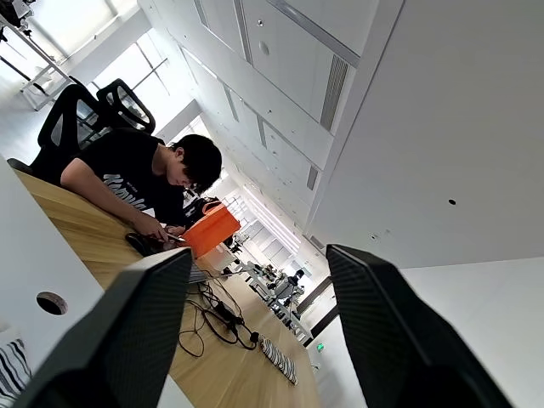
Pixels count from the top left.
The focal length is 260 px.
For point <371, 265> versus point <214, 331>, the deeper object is point <214, 331>.
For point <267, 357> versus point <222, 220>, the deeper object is point <222, 220>.
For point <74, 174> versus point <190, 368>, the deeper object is point <74, 174>.
